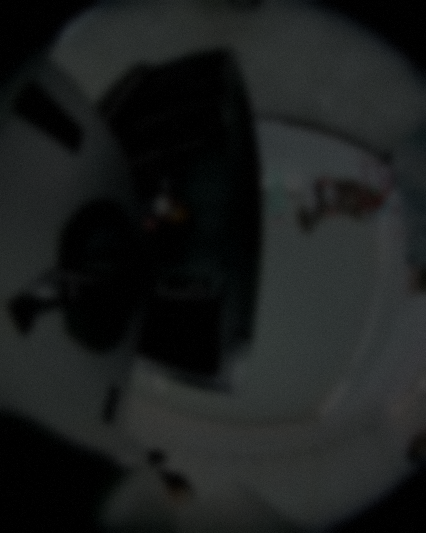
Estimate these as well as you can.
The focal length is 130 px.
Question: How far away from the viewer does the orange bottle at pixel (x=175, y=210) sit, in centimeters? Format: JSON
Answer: {"value_cm": 34.8}

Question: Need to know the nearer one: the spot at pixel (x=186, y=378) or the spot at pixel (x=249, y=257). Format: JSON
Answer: {"value": "spot at pixel (x=249, y=257)"}

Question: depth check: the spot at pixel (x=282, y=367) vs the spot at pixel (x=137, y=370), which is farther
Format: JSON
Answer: {"value": "spot at pixel (x=137, y=370)"}

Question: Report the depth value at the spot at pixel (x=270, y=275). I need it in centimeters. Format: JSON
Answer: {"value_cm": 69.6}

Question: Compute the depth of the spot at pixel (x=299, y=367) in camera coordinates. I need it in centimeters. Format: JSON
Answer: {"value_cm": 68.9}

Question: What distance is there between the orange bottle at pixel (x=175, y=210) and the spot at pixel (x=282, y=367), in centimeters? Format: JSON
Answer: {"value_cm": 114.6}

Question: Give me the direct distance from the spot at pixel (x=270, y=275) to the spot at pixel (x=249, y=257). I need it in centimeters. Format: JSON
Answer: {"value_cm": 65.0}

